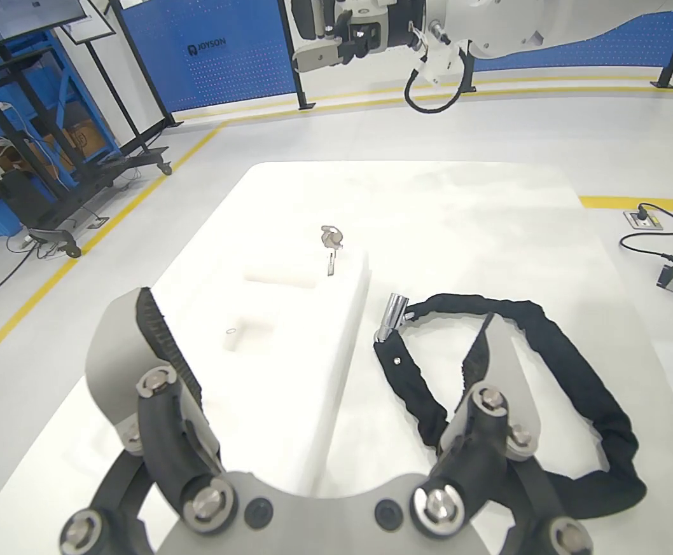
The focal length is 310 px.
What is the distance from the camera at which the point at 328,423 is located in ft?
0.87

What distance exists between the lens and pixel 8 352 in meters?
1.19

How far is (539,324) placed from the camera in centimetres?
29.7

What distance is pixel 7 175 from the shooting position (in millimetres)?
1522

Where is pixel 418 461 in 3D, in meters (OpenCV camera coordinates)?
(0.069, 0.154, 0.245)

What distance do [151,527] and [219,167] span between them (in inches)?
91.01

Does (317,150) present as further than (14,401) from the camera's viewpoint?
Yes

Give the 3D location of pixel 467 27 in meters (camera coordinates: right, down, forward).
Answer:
(0.146, -0.278, 0.344)

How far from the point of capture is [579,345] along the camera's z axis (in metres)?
0.30

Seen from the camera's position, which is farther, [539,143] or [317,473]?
[539,143]

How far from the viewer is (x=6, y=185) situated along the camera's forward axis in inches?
59.69

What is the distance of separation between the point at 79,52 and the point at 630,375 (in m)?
3.59

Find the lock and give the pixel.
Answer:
(527, 366)

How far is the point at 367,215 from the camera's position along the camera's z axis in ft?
1.64

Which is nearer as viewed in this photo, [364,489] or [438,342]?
[364,489]

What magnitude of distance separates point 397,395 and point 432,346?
0.223ft

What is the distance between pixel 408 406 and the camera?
268mm

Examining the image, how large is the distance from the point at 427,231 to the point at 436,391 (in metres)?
0.25

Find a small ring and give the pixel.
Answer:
(331, 236)
